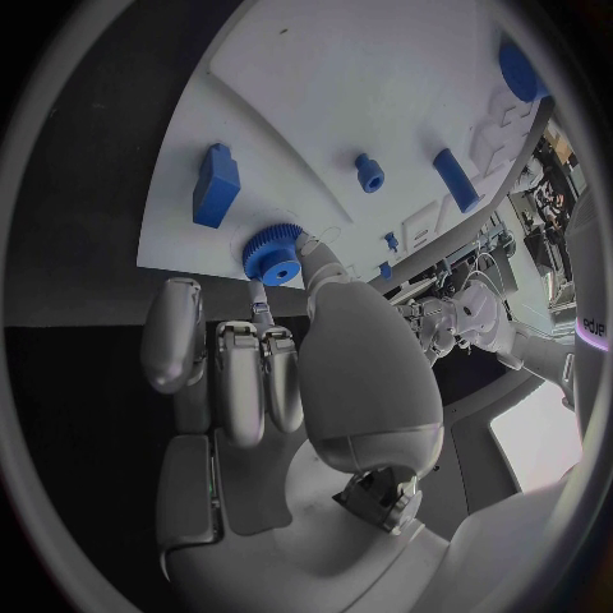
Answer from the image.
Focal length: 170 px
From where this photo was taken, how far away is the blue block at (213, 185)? 5.1 centimetres
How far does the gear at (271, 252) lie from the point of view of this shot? 13.1 centimetres
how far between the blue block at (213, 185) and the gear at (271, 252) 8.0 centimetres
